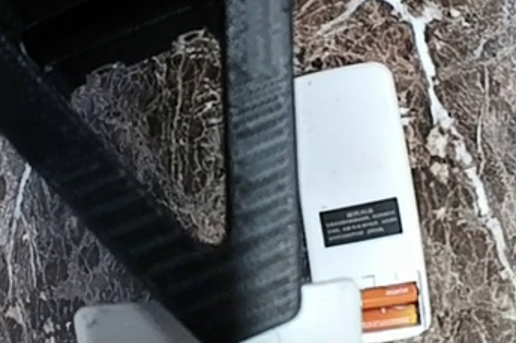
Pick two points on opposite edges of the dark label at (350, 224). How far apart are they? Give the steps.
Actual span ≈ 3.6 cm
Edges: (322, 230), (399, 215)
Span in the image = √((399 - 322)² + (230 - 215)²) = 78 px
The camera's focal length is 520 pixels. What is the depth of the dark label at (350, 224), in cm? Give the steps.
Distance from the camera = focal length · actual span / span in the image = 520 · 3.6 / 78 = 24.0 cm
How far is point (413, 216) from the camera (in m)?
0.219
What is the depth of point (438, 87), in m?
0.238
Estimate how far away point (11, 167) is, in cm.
32.0
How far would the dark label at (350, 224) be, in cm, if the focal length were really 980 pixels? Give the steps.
Distance from the camera = focal length · actual span / span in the image = 980 · 3.6 / 78 = 45.2 cm
